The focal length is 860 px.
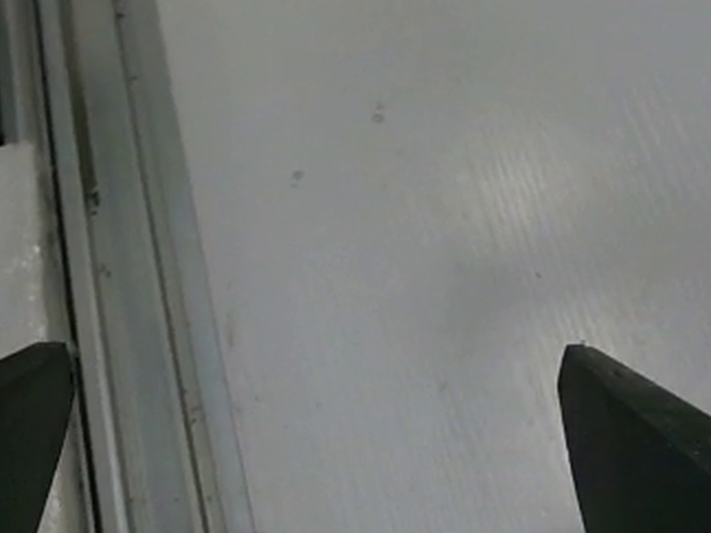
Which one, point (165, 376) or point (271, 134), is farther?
point (271, 134)

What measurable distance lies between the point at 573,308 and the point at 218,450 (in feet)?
0.439

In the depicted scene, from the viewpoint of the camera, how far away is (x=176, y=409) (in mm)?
319

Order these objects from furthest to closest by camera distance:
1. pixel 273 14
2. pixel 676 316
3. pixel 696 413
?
pixel 273 14, pixel 676 316, pixel 696 413

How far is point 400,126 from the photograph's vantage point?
0.337 meters

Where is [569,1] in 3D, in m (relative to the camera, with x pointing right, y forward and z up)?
(0.084, 0.338, 0.105)

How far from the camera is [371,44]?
355mm

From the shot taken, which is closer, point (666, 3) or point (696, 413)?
point (696, 413)

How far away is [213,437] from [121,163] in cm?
13.3

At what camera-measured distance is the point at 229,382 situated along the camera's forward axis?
1.037ft

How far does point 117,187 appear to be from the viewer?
368 millimetres

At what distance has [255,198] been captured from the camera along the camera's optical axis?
1.123ft

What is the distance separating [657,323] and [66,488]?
21.4cm

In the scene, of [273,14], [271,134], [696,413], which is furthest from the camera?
[273,14]

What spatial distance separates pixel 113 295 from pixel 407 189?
0.127 meters

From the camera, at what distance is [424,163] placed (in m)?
0.328

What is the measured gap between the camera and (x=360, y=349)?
30.7cm

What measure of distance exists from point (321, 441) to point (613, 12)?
19.6cm

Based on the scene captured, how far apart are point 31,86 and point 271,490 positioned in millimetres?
230

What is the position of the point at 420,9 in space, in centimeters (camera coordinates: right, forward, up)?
(2.7, 35.5, 10.6)

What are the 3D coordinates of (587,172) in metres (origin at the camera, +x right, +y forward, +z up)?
(0.083, 0.309, 0.034)

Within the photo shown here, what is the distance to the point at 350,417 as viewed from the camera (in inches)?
11.76

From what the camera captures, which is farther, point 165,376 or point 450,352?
point 165,376
